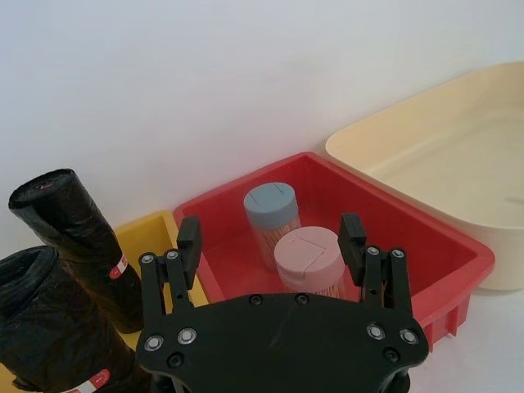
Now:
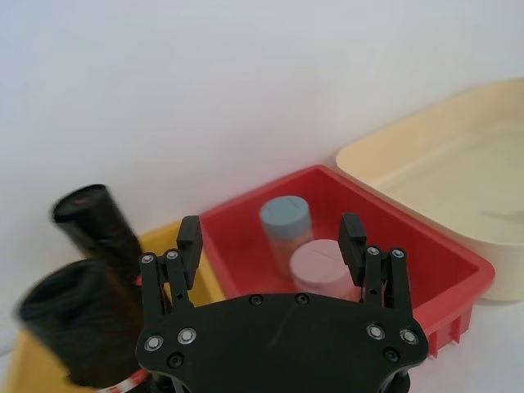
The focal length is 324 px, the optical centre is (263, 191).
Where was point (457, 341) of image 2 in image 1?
[453, 334]
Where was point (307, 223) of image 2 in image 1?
[294, 210]
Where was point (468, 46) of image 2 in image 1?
[463, 28]
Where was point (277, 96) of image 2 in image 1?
[263, 78]
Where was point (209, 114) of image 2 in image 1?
[190, 96]
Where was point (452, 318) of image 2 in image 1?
[448, 309]
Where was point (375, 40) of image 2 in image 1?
[366, 20]
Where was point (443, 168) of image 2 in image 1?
[437, 155]
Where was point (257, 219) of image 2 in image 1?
[241, 207]
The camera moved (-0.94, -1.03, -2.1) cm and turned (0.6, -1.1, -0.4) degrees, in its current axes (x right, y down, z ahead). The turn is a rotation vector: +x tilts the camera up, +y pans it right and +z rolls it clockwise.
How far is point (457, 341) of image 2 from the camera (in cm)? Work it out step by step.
In image 1: (453, 334)
Lens distortion: small
With the camera's turn undone = (453, 334) rotated by (-0.6, 1.1, 0.4) degrees = (461, 341)
Parallax in x = 461 − 457 = 4 px, too small to triangulate
Estimated depth ≈ 23.7 cm
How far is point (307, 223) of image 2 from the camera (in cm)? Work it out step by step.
In image 1: (294, 210)
Lens distortion: small
With the camera's turn undone = (294, 210) rotated by (-0.6, 1.1, 0.4) degrees = (300, 214)
Parallax in y = 214 − 223 = -9 px, too small to triangulate
Estimated depth ≈ 31.1 cm
